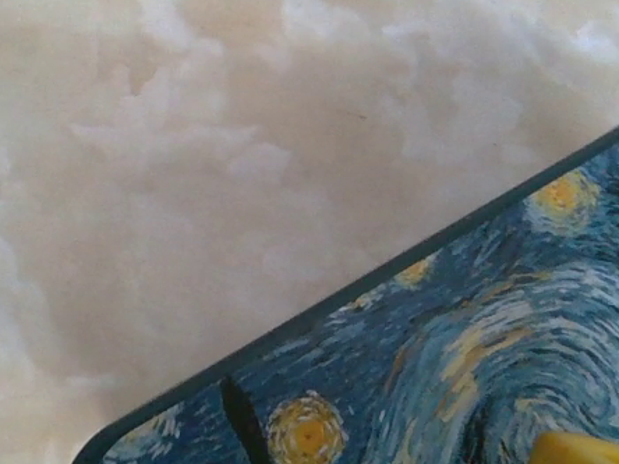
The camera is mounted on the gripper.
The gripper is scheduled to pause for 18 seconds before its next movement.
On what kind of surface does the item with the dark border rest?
A beige, marbled surface
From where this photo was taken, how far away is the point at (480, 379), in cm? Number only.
9.9
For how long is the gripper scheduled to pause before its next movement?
18 seconds
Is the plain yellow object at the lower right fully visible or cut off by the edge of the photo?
Cut off by the edge
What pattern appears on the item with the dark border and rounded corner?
It bears a painterly pattern of swirling blue brushstrokes with glowing yellow stars.
